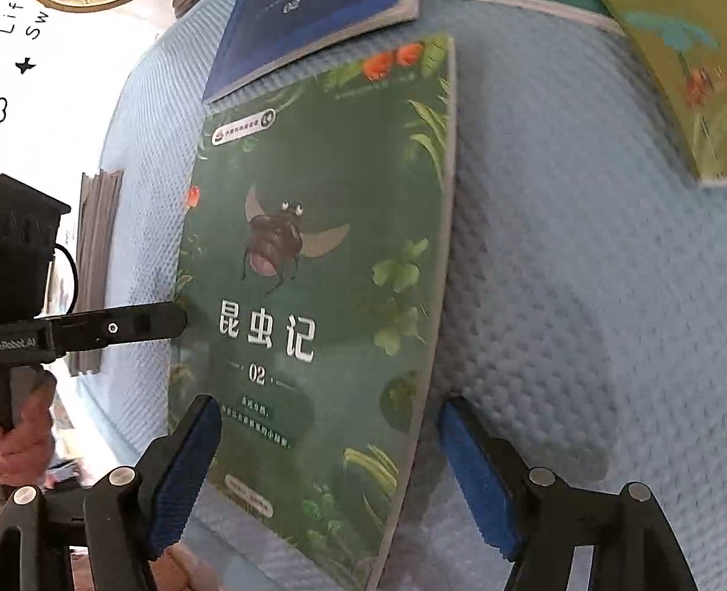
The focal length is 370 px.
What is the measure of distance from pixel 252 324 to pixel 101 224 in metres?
0.276

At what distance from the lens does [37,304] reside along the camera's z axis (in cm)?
14.0

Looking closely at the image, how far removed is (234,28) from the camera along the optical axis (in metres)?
0.203

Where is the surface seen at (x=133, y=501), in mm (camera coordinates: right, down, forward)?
(-48, 45, 58)

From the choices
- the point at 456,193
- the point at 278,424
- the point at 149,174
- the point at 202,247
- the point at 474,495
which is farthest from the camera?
the point at 149,174

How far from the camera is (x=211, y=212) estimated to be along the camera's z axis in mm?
191

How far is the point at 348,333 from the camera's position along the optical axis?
5.23 inches

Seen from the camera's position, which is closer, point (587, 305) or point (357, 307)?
point (587, 305)

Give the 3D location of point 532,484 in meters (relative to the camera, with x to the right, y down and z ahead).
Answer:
(0.039, 0.041, 0.068)

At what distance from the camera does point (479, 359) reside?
0.362 ft

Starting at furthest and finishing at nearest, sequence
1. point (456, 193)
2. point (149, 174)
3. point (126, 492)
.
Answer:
point (149, 174) > point (456, 193) > point (126, 492)

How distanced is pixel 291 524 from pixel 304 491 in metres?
0.023

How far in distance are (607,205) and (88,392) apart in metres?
0.511

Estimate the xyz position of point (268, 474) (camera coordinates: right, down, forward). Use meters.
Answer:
(-0.044, 0.085, 0.155)

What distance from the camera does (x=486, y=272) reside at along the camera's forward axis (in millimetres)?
111

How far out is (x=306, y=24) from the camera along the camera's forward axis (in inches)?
6.09

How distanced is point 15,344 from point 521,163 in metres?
0.232

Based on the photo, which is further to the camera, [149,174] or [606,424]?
[149,174]

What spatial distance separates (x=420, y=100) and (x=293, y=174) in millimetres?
66

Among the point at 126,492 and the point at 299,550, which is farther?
the point at 299,550

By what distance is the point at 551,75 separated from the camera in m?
0.097

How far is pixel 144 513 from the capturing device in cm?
5.5

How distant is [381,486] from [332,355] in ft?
0.173
